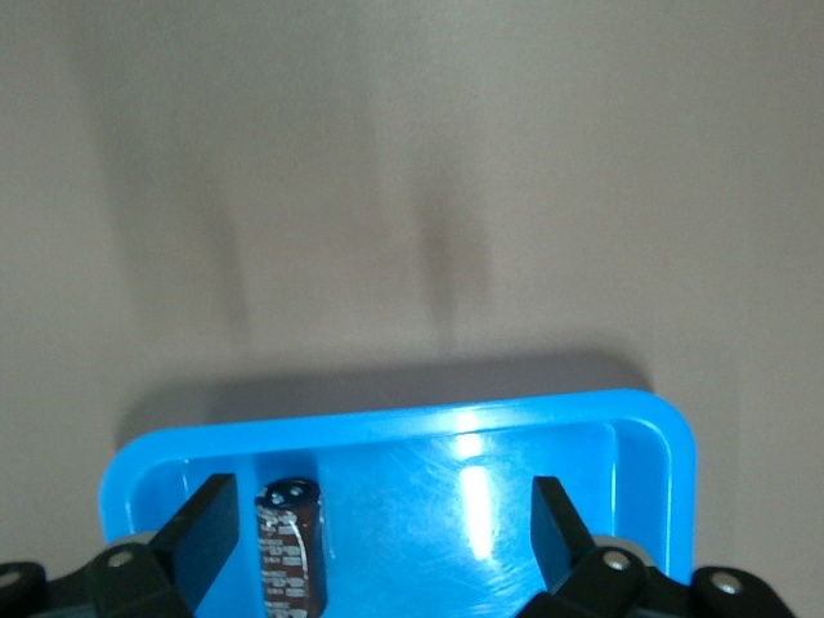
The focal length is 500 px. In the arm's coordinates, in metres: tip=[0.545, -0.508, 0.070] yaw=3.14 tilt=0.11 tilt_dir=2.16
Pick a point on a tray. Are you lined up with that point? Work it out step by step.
Tray: pixel (426, 426)
Going straight down, the gripper lands at: (384, 441)
Gap right in the image ≈ 0.018 m
Gap up in the image ≈ 0.006 m
Image right, in the arm's axes = (cos(yaw), sin(yaw)) = (cos(3.14), sin(3.14)) = (-1.000, 0.002)
Image up, in the arm's axes = (-sin(yaw), cos(yaw)) = (-0.002, -1.000)
Move = gap right × image right + gap up × image up = 0.018 × (-1.000, 0.002) + 0.006 × (-0.002, -1.000) = (-0.018, -0.006) m
Goal = tip + move = (0.545, -0.508) + (-0.018, -0.006) = (0.527, -0.514) m
Distance to move = √((-0.018)² + (-0.006)²) = 0.019 m
Lined up (within 0.02 m)? 0.019 < 0.02, so yes
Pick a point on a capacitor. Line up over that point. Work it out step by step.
Capacitor: pixel (289, 547)
Going straight down, the gripper lands at: (384, 441)
Gap right in the image ≈ -0.044 m
Gap up in the image ≈ -0.049 m
Image right, in the arm's axes = (cos(yaw), sin(yaw)) = (cos(3.14), sin(3.14)) = (-1.000, 0.002)
Image up, in the arm's axes = (-sin(yaw), cos(yaw)) = (-0.002, -1.000)
Move = gap right × image right + gap up × image up = -0.044 × (-1.000, 0.002) + (-0.049) × (-0.002, -1.000) = (0.044, 0.049) m
Goal = tip + move = (0.545, -0.508) + (0.044, 0.049) = (0.589, -0.459) m
Distance to move = √(0.044² + 0.049²) = 0.066 m
Already lined up (within 0.02 m)? 0.066 ≥ 0.02, so no
